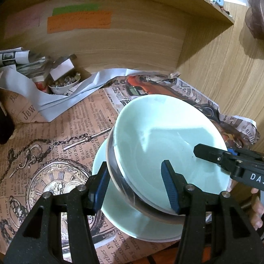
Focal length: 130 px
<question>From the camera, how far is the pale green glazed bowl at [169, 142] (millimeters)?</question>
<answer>Roughly 169 mm.</answer>
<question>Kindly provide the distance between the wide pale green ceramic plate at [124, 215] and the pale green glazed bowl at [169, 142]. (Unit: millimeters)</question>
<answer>Roughly 113 mm.</answer>
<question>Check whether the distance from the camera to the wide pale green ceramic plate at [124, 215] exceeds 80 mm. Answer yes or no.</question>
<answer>Yes.</answer>
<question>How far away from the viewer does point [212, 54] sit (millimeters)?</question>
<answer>Roughly 299 mm.</answer>
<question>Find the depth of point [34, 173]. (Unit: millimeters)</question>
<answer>Roughly 156 mm.</answer>
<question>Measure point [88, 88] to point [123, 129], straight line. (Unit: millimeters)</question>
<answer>Roughly 283 mm.</answer>
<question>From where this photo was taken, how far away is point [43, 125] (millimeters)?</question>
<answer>Roughly 234 mm.</answer>
